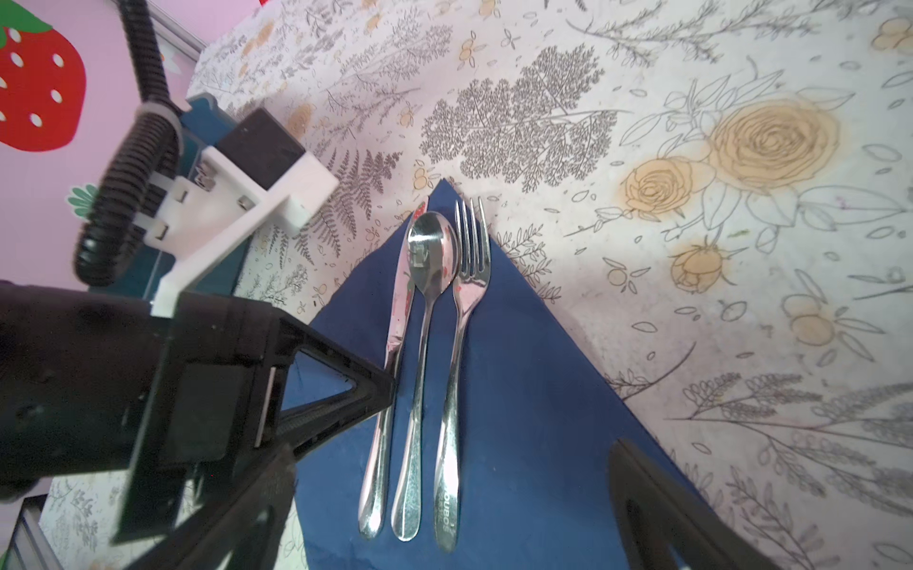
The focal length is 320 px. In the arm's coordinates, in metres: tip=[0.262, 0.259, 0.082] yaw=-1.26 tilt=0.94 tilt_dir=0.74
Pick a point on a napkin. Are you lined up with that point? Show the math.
Napkin: pixel (543, 416)
Going straight down, the gripper lands at: (519, 439)
Offset right in the image ≈ 0.012 m
Offset up in the image ≈ 0.010 m
Image right, in the arm's axes = (cos(yaw), sin(yaw)) = (cos(-1.26), sin(-1.26)) = (0.306, -0.952)
Image up, in the arm's axes = (-sin(yaw), cos(yaw)) = (0.952, 0.306)
Move = offset right · image right + offset up · image up = 0.012 · (0.306, -0.952) + 0.010 · (0.952, 0.306) = (0.013, -0.008) m
Goal = tip + move = (0.262, 0.259) + (0.013, -0.008) = (0.275, 0.251) m
Length of the move = √(0.013² + (-0.008)²) = 0.015 m
Lined up (within 0.02 m)? 0.015 < 0.02, so yes
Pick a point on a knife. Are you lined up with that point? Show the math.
Knife: pixel (372, 501)
Going straight down, the gripper lands at: (519, 439)
Offset right in the image ≈ -0.087 m
Offset up in the image ≈ -0.032 m
Image right, in the arm's axes = (cos(yaw), sin(yaw)) = (cos(-1.26), sin(-1.26)) = (0.306, -0.952)
Image up, in the arm's axes = (-sin(yaw), cos(yaw)) = (0.952, 0.306)
Move = offset right · image right + offset up · image up = -0.087 · (0.306, -0.952) + (-0.032) · (0.952, 0.306) = (-0.057, 0.073) m
Goal = tip + move = (0.262, 0.259) + (-0.057, 0.073) = (0.205, 0.332) m
Length of the move = √((-0.057)² + 0.073²) = 0.093 m
Lined up (within 0.02 m)? 0.093 ≥ 0.02, so no
